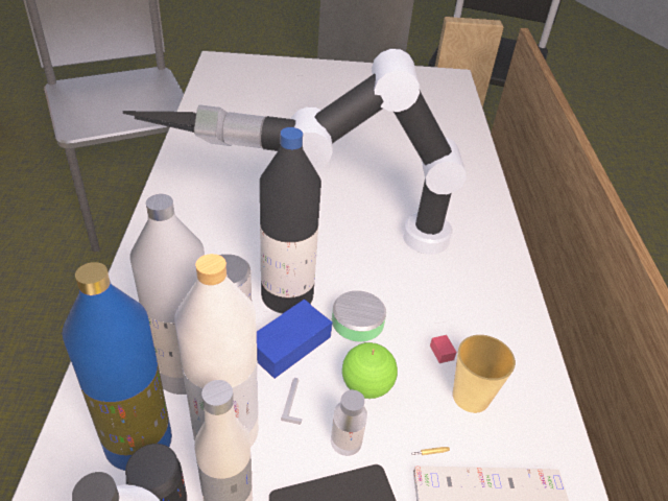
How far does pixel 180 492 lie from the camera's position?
69.5cm

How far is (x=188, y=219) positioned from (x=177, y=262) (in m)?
0.453

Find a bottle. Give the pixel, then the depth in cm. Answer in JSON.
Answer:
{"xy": [165, 281], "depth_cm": 70.2}

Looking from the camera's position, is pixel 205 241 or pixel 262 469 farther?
pixel 205 241

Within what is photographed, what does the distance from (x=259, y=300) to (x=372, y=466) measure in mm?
337

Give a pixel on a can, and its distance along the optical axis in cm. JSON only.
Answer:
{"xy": [358, 315], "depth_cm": 94.2}

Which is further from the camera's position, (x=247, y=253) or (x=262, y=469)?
(x=247, y=253)

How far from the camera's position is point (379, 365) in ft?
2.726

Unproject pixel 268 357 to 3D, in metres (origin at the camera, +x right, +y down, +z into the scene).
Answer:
(-0.093, 0.153, 0.867)

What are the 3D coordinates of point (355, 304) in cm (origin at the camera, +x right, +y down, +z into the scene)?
(3.4, 8.5, 96.0)

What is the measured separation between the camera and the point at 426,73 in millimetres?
1658

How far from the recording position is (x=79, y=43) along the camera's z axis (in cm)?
205.1

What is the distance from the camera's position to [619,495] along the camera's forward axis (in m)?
0.970

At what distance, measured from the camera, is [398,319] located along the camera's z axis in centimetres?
98.9

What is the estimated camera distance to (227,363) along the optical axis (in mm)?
655

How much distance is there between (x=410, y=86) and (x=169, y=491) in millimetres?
628

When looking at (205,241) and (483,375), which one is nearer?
(483,375)

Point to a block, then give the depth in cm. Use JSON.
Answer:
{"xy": [443, 349], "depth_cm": 92.4}

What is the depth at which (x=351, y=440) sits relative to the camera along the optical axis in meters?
0.779

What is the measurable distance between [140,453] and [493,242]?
740 mm
